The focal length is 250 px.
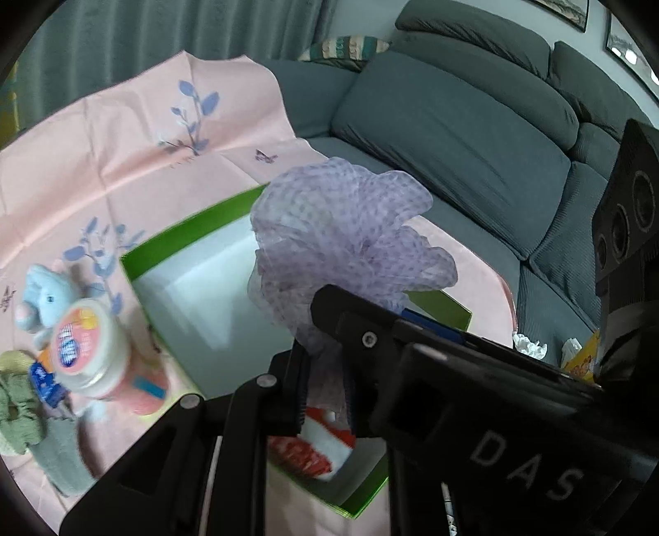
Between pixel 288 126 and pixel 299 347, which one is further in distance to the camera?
pixel 288 126

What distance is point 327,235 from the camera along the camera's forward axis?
4.08 inches

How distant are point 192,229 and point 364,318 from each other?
22.1cm

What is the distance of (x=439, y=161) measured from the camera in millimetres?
526

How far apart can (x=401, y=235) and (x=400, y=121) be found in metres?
0.589

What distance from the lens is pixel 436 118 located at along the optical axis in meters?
0.514

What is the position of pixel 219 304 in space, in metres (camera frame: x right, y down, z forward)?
(-0.115, 0.035, 0.244)

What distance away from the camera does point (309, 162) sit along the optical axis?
51.5cm

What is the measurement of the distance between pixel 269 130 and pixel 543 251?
774 mm

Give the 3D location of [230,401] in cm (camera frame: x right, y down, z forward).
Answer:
(-3.4, 4.4, 7.2)

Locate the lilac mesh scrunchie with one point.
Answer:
[346, 248]

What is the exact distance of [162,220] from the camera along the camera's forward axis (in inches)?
11.79

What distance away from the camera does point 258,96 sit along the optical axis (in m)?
0.480

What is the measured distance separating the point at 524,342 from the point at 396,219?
0.363 metres

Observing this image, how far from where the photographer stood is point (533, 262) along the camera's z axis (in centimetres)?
51.6

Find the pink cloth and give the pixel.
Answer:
(103, 136)

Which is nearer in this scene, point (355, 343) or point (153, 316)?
point (355, 343)

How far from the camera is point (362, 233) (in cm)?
10.8

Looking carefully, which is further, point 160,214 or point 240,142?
point 240,142

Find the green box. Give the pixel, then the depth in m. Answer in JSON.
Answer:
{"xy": [165, 248], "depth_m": 0.210}
